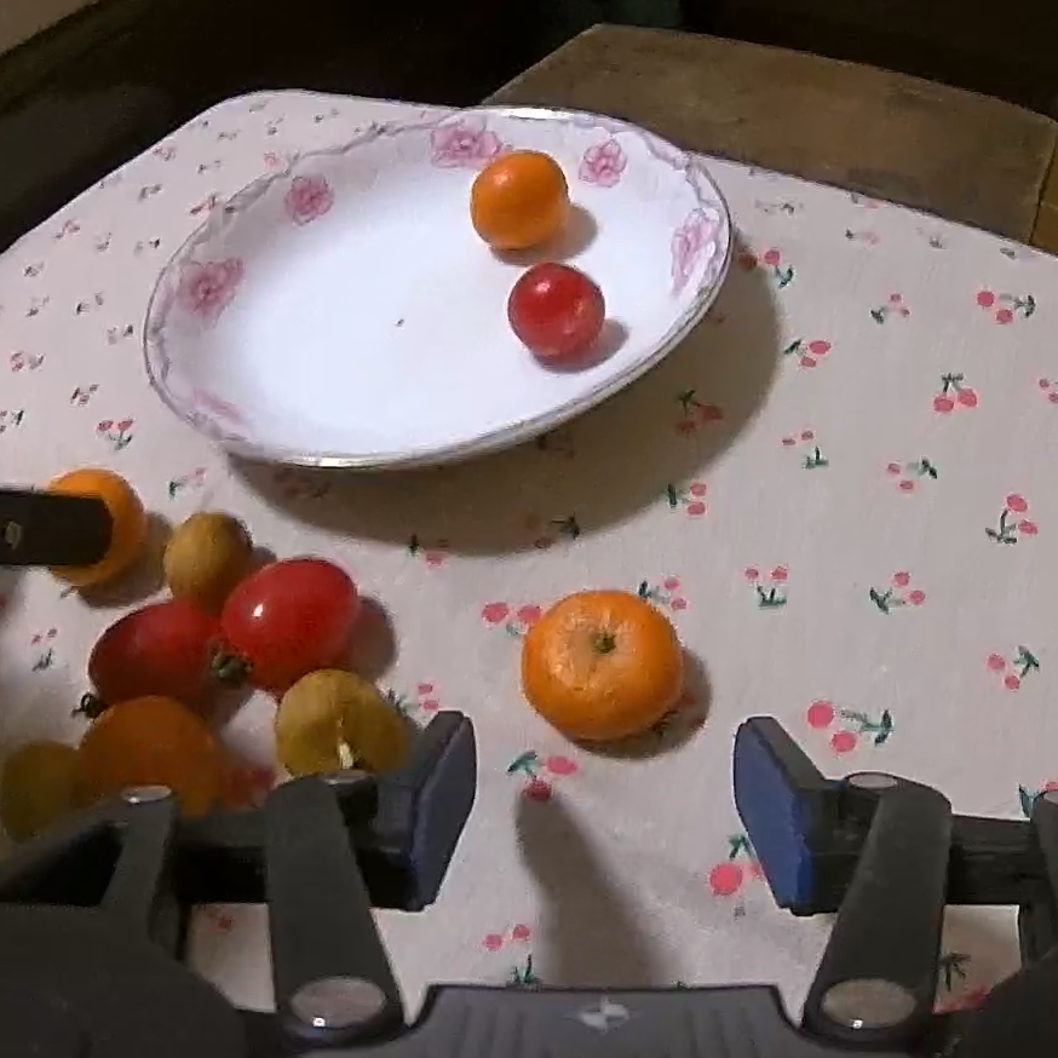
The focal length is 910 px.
- Work out how far the mandarin at (601, 663) is from the plate at (304, 364). In meters, please.
- About 0.15 meters
- Between the mandarin and the plate, which is nearer the lens?
- The mandarin
- I need the width of the mandarin. In meters, please.
- About 0.04 meters
